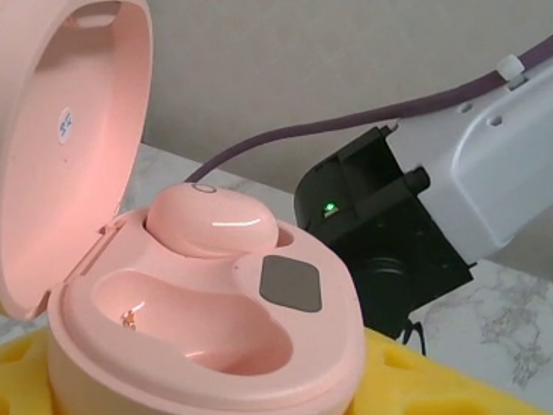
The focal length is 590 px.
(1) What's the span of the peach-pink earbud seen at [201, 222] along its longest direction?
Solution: about 2.1 cm
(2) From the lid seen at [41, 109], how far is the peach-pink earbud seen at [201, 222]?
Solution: about 2.8 cm
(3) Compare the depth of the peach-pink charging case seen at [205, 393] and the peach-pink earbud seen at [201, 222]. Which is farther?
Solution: the peach-pink earbud
